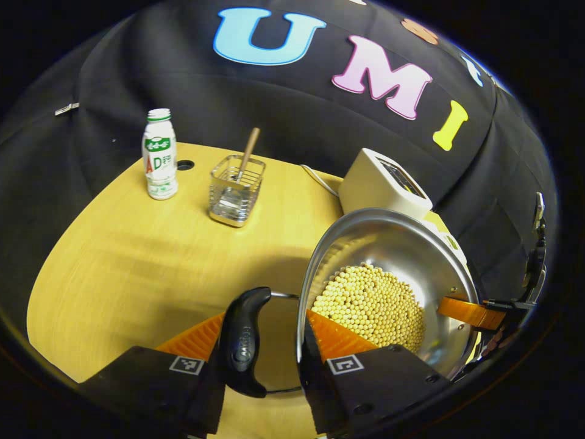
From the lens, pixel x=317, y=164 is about 0.691 meters away.
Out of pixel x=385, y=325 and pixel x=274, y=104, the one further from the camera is pixel x=274, y=104.
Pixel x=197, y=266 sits 0.228 meters from the camera.
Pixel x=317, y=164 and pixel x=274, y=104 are 0.288 meters apart.
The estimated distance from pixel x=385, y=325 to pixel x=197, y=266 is 0.248 meters.
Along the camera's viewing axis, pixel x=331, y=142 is 0.635 meters out.
